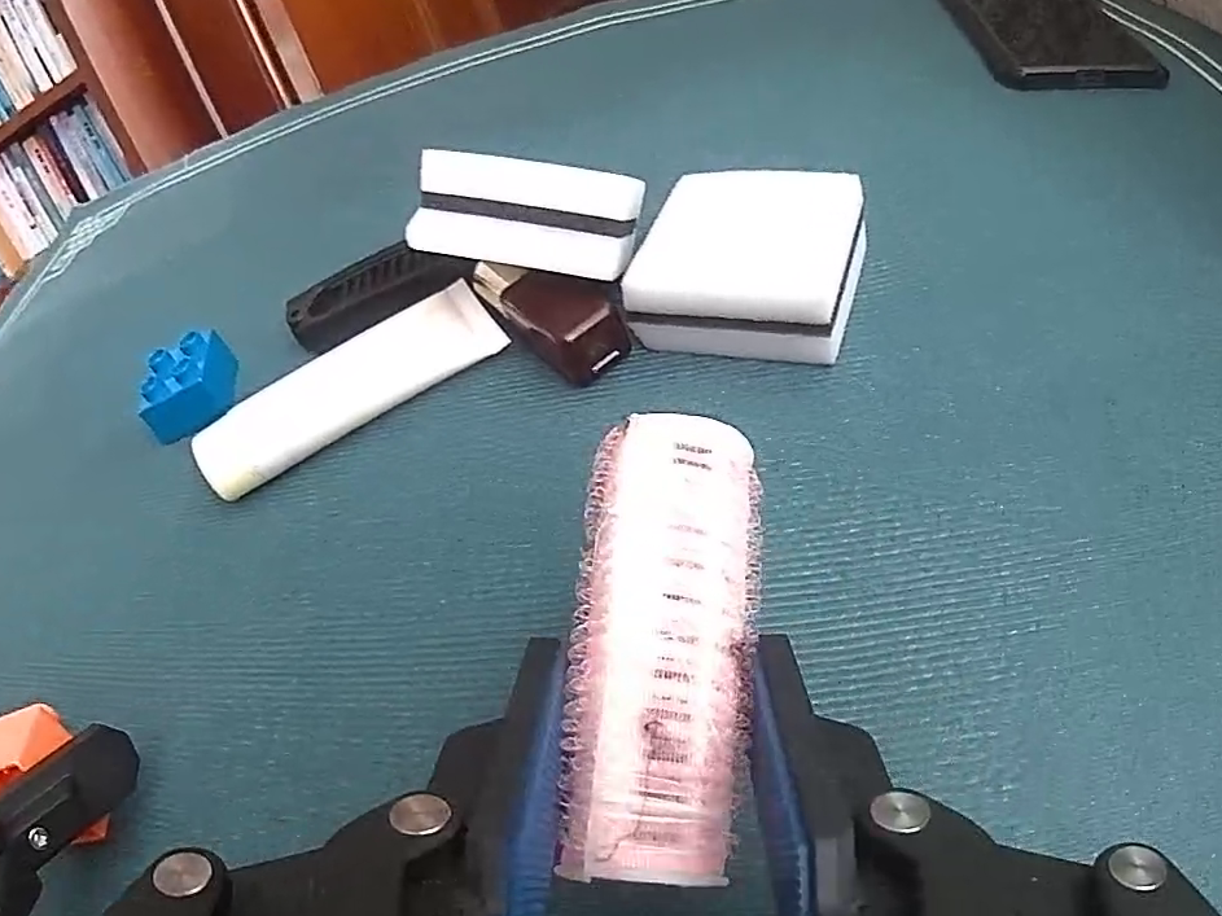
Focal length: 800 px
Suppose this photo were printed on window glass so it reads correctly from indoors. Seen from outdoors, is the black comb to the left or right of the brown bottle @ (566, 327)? right
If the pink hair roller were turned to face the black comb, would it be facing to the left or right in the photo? left
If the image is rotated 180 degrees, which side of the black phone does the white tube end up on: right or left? right
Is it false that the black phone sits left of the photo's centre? yes
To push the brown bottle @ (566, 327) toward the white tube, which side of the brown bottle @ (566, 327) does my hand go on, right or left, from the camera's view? right
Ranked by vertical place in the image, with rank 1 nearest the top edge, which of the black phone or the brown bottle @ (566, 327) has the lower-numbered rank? the black phone
